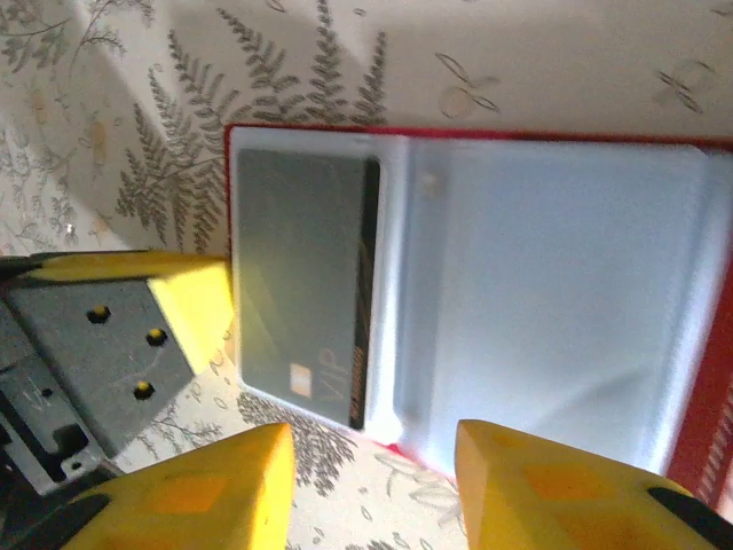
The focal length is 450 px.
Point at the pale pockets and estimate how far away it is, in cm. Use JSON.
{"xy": [550, 309], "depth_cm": 10.8}
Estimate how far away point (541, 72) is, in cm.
10.7
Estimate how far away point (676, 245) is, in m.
0.096
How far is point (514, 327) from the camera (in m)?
0.113
